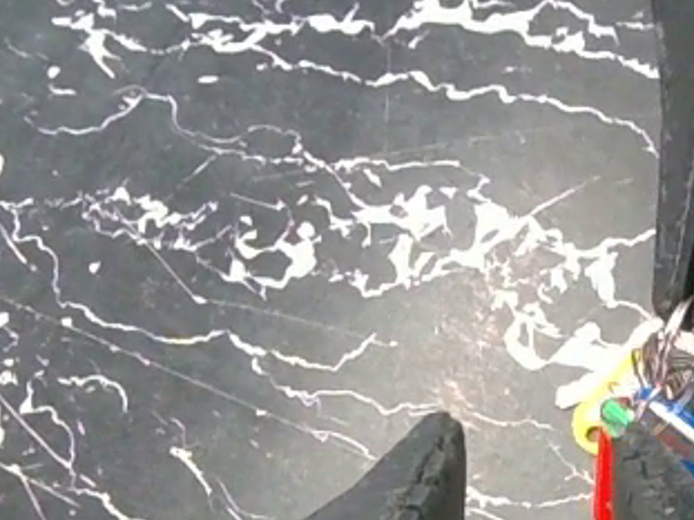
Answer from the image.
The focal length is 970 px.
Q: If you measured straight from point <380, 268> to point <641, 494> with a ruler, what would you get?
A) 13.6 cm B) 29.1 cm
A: B
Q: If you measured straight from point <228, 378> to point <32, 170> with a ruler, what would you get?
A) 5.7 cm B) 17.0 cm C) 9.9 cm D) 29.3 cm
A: B
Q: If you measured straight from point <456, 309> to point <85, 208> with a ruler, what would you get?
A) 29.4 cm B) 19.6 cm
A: B
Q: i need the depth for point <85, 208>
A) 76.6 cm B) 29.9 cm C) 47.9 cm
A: C
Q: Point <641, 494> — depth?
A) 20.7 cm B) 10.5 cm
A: B
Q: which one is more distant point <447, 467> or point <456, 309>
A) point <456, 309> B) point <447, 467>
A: A
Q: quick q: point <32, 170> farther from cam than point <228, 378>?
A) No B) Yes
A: B
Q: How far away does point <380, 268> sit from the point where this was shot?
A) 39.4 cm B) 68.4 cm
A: A
